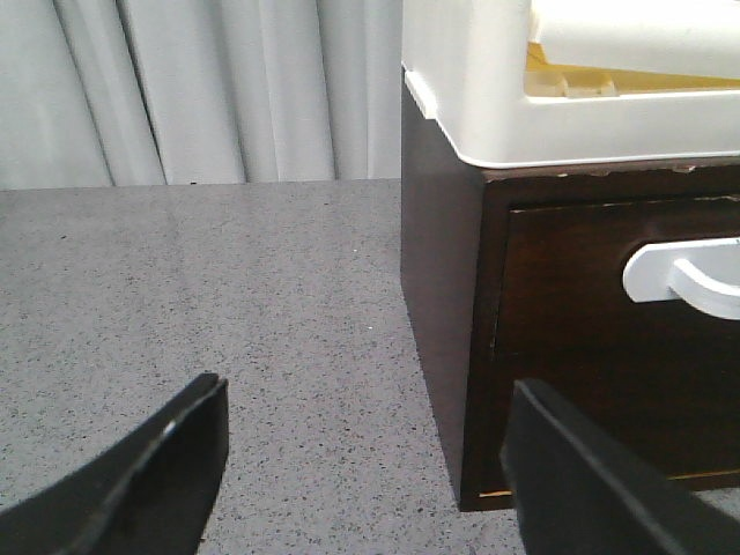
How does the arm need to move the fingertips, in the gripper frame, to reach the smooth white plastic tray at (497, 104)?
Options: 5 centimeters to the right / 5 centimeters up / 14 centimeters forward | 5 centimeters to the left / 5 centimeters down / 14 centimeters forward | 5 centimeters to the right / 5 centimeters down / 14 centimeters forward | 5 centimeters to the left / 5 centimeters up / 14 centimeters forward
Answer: 5 centimeters to the right / 5 centimeters up / 14 centimeters forward
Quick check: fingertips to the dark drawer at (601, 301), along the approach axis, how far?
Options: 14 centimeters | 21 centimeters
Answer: 14 centimeters
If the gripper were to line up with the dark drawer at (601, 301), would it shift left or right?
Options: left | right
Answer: right
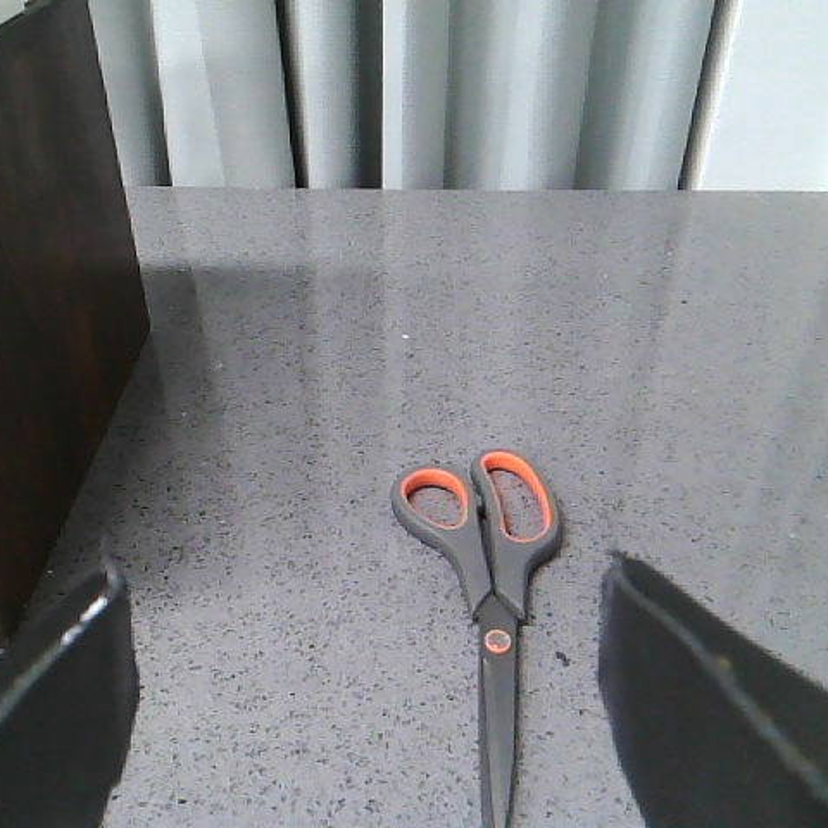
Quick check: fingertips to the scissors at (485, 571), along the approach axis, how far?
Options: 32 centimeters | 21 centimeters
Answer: 21 centimeters
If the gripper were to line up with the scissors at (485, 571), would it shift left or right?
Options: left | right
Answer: right
